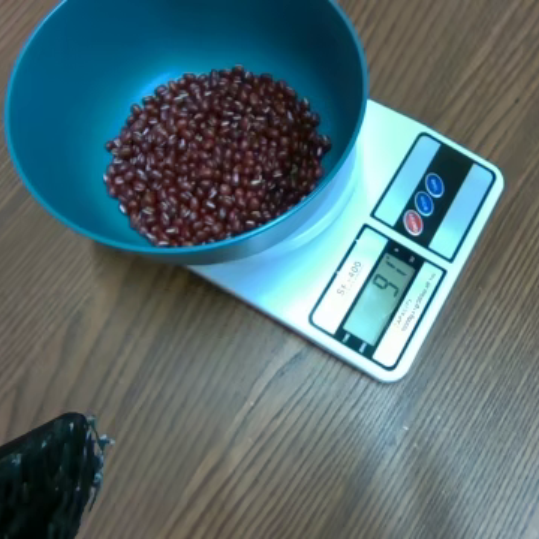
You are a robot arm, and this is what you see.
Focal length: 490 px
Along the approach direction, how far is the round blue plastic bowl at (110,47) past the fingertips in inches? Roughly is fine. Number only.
9
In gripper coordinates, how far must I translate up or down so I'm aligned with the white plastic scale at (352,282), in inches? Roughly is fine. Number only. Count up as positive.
-2
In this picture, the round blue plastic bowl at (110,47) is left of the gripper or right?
left
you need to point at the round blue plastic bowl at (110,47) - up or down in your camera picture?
up
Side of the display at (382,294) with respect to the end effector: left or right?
right
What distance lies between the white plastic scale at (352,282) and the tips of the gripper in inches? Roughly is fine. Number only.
7
